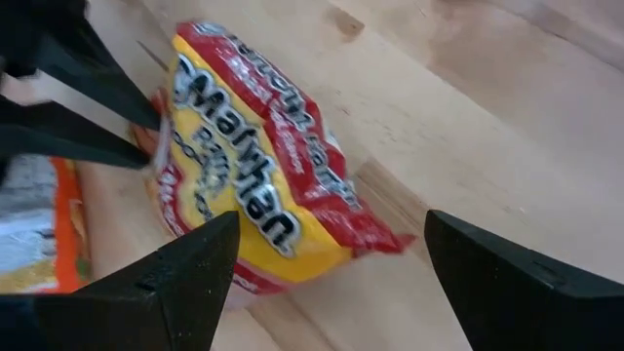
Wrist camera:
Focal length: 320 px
The packet near (246, 151) sits on which side of the fingers, left or right?
[a] left
[b] right
=> [a] left
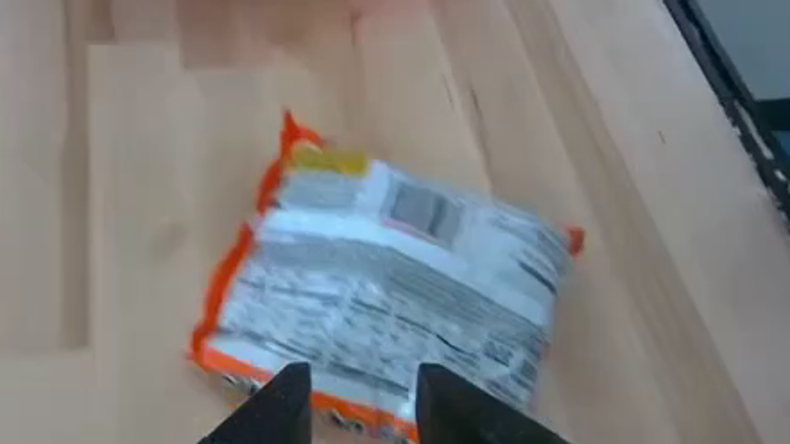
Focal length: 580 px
The packet sits on which side of the fingers, left or right?
[a] left
[b] right
=> [b] right
